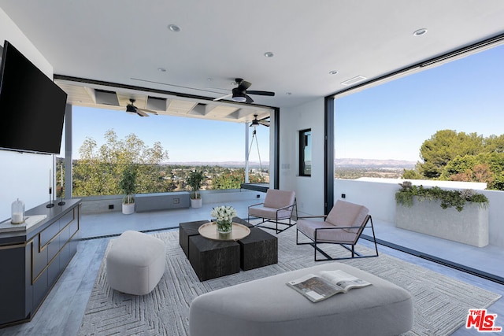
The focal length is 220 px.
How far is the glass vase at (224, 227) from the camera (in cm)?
323.4
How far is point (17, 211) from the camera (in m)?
2.119
